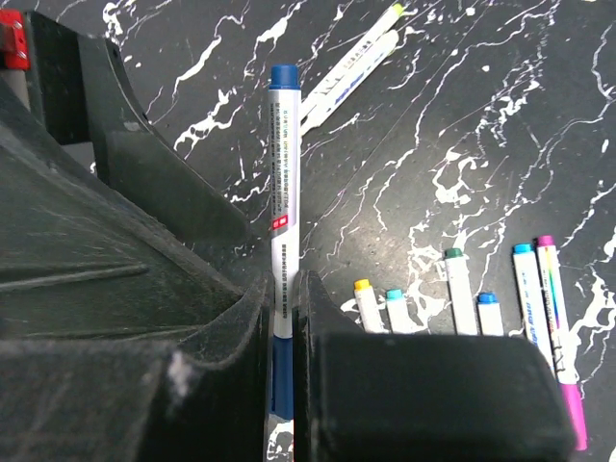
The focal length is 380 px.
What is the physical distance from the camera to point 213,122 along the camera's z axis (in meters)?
0.304

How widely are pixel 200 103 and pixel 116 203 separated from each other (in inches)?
9.13

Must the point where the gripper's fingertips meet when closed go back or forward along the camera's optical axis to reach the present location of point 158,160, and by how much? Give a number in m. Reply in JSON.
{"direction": "forward", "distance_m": 0.040}

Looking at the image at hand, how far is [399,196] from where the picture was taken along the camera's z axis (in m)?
0.283

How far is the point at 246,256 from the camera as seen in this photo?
29.0 centimetres

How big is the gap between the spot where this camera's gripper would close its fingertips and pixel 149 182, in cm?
9.5

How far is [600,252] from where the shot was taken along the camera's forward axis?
0.865 feet

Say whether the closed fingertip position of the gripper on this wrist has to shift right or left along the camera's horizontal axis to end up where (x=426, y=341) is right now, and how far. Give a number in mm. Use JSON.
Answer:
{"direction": "right", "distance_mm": 19}

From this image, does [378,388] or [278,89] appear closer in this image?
[378,388]

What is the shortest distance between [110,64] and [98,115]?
0.024 m

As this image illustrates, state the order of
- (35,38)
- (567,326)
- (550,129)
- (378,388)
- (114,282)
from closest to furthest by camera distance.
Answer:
(378,388), (114,282), (35,38), (567,326), (550,129)

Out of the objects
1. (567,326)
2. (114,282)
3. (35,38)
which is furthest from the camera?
(567,326)

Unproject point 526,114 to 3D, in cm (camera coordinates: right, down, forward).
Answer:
(16.2, -9.0, 28.0)

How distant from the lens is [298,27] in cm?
30.6

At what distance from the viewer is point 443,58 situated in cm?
29.1

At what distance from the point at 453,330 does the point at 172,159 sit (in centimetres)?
21.7

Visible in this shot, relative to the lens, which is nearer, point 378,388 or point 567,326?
point 378,388

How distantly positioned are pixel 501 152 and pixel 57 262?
284mm

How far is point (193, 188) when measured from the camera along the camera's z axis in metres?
0.196

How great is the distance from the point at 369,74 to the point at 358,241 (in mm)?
131

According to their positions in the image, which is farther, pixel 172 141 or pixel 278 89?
pixel 172 141

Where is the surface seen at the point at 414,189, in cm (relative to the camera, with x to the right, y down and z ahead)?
(7.9, -3.4, 28.2)

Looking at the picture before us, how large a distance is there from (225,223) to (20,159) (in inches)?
4.79

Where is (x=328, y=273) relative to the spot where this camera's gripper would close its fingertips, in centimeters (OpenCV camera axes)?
(2.3, 1.2, 13.2)

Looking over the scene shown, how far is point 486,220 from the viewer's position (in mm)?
274

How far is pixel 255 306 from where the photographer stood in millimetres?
101

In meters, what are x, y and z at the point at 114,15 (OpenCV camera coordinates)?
(-0.169, -0.190, 0.325)
